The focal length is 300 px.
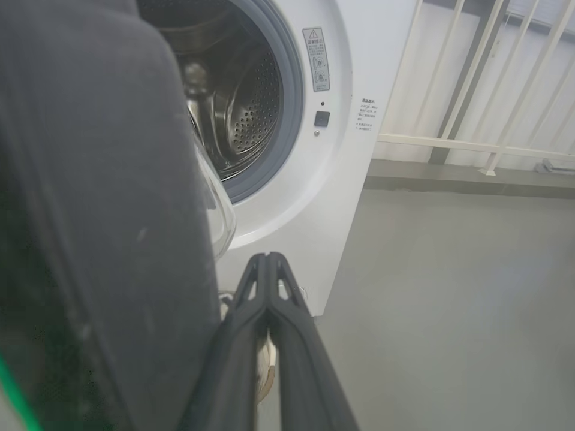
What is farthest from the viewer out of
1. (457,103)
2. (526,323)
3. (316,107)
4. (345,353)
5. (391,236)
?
(457,103)

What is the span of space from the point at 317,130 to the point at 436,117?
1219 millimetres

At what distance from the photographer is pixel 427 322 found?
749 mm

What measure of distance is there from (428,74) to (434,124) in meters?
0.246

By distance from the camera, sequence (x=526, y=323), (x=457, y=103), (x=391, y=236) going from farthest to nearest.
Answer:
(x=457, y=103)
(x=391, y=236)
(x=526, y=323)

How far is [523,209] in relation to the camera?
1.417 metres

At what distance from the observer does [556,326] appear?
800 mm

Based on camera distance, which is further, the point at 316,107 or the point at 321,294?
the point at 321,294

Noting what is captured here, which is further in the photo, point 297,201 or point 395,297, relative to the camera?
point 395,297

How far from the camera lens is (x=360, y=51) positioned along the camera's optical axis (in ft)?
1.289

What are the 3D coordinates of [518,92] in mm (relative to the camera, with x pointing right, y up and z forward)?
(1022, 545, 1328)

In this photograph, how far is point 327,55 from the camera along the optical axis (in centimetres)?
39.9

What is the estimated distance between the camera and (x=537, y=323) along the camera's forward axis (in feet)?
2.620

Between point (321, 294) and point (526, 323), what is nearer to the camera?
point (321, 294)

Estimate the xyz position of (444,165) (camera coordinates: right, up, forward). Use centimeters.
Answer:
(82.1, 26.3, 159.7)

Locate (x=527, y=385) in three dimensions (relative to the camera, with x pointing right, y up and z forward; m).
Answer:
(0.506, -0.360, 0.640)

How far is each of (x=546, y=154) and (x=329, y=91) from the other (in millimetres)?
1648

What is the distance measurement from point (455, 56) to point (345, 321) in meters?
1.230

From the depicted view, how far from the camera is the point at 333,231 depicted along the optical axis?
0.559 meters

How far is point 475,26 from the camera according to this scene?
120.9 cm

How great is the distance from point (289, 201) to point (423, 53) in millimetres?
1137

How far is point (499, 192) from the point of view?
1.497 metres

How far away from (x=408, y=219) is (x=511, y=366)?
1.972 ft
